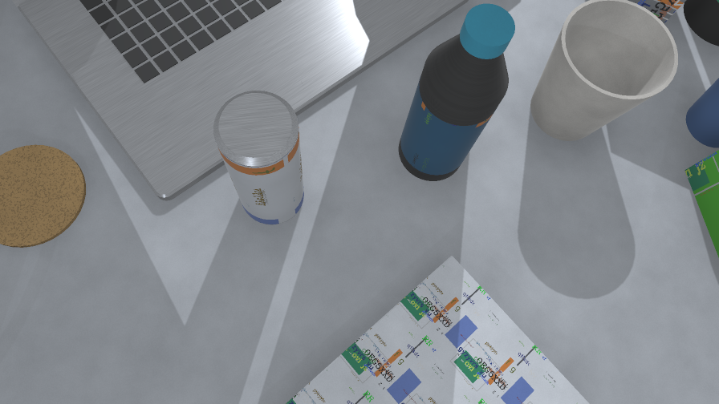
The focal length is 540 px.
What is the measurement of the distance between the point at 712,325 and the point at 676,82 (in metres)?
0.234

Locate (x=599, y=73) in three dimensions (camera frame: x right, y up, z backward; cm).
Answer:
(21.9, 11.7, -49.1)

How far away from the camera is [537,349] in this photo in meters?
0.420

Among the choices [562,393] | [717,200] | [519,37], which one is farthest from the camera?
[519,37]

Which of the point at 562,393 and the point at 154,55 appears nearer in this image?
the point at 562,393

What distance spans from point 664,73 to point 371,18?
0.841 feet

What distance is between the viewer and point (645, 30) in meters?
0.436

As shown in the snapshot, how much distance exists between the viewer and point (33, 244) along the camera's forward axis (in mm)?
431

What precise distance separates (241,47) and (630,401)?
1.458 feet

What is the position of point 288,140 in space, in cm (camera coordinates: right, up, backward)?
(-4.4, 3.8, -33.4)

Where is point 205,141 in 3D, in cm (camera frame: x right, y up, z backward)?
(-13.2, 5.2, -46.1)

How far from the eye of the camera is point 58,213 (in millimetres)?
440

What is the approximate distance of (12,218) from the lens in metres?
0.436

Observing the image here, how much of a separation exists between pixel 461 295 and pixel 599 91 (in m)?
0.186

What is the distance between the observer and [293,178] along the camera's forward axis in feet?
1.248

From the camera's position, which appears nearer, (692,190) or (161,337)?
(161,337)

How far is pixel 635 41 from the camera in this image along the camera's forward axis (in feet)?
1.471

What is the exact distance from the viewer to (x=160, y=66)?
481 millimetres

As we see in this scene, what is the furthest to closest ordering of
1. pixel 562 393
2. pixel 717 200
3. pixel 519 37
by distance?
1. pixel 519 37
2. pixel 717 200
3. pixel 562 393

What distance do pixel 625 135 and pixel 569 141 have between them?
5.6 cm

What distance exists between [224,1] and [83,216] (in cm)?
23.4

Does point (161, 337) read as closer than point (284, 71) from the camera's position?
Yes

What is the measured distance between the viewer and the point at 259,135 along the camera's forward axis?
0.333m
